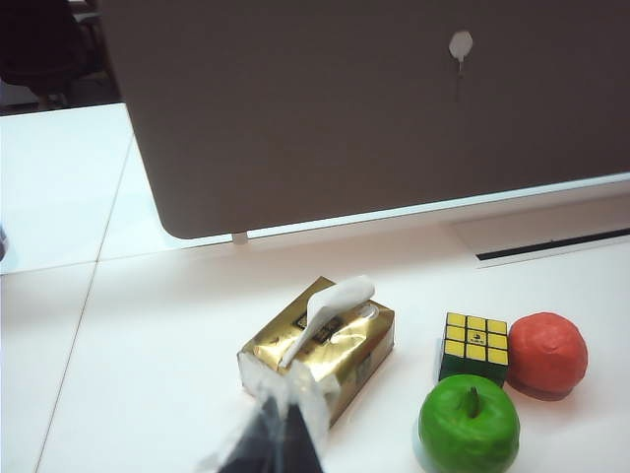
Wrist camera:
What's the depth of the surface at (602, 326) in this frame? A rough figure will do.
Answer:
Roughly 51 cm from the viewpoint.
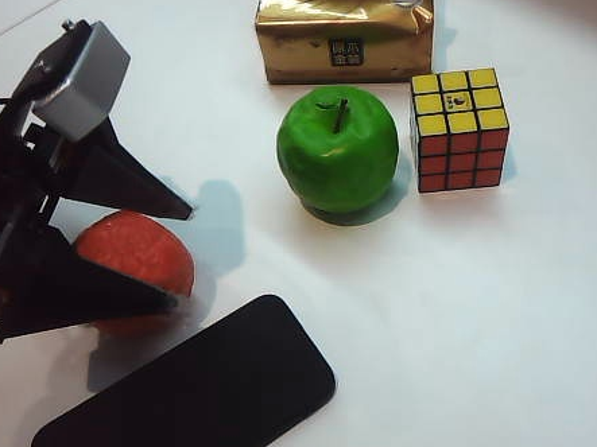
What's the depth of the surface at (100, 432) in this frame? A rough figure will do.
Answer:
Roughly 36 cm from the viewpoint.
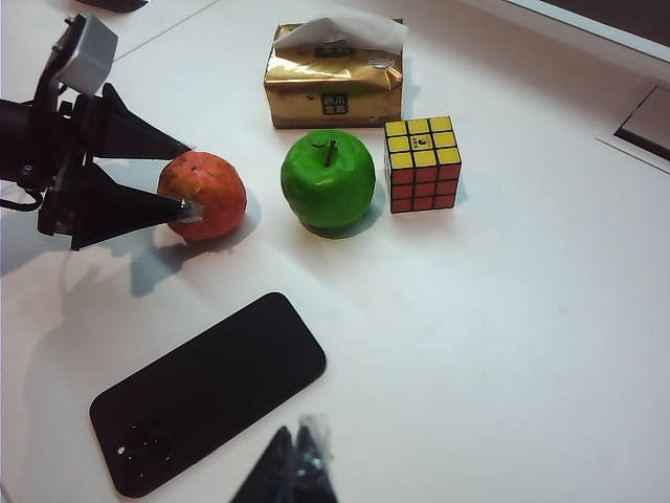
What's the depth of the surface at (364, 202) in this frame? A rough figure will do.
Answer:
Roughly 40 cm from the viewpoint.
